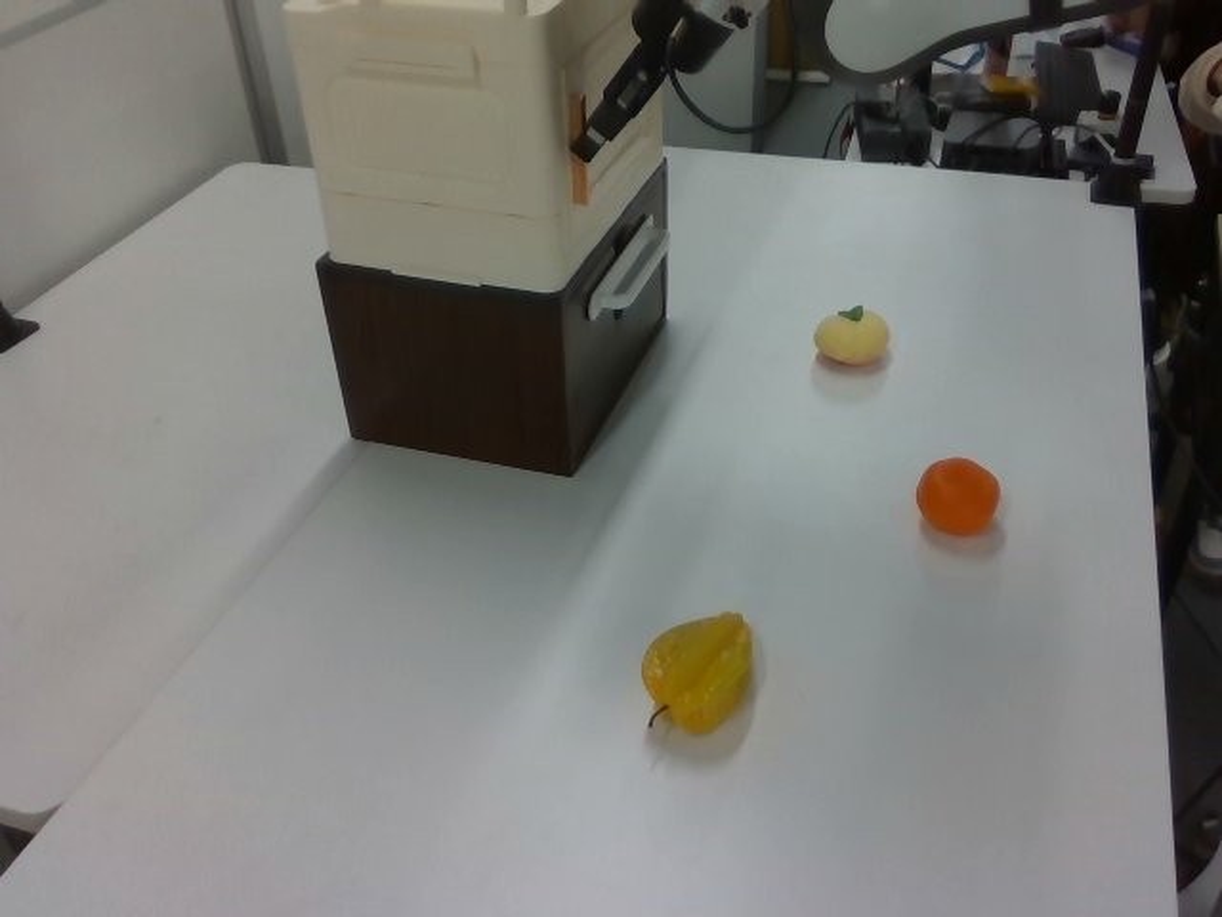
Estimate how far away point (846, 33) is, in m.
0.80
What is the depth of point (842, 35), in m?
0.80
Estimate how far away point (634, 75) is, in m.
0.95
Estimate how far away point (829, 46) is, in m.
0.81
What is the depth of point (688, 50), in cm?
92.9
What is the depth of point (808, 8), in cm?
81.6
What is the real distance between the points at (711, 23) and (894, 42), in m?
0.18
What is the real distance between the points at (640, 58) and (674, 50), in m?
0.03
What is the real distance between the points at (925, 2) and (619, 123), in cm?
27.4
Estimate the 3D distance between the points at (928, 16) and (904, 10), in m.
0.02
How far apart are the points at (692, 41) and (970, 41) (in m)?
0.22
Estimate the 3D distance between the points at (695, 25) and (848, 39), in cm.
15.6
